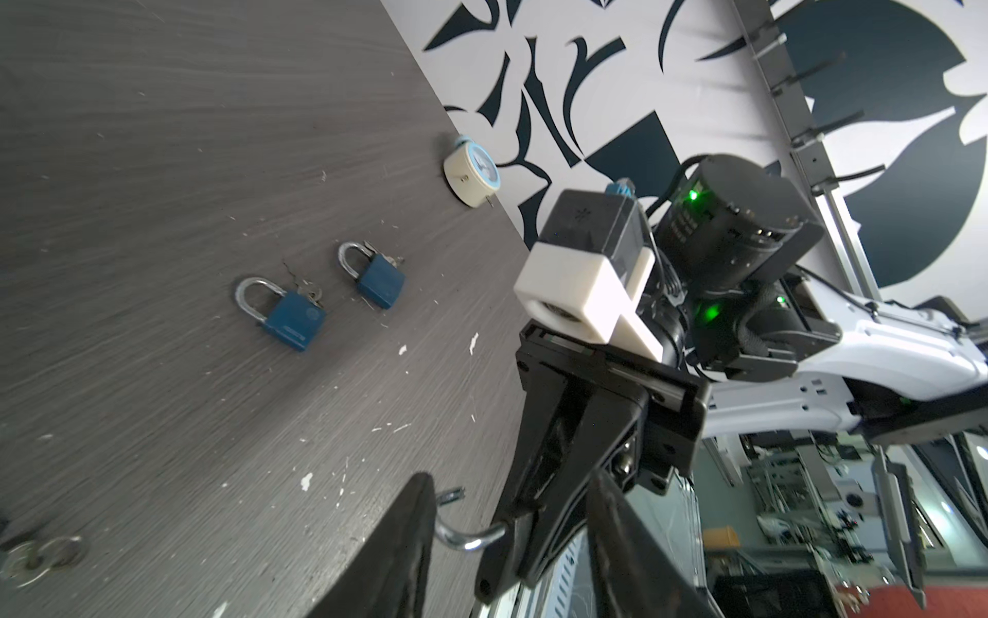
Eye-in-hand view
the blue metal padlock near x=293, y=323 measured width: 3.2 centimetres.
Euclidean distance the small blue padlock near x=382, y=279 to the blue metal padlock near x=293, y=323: 9.8 centimetres.
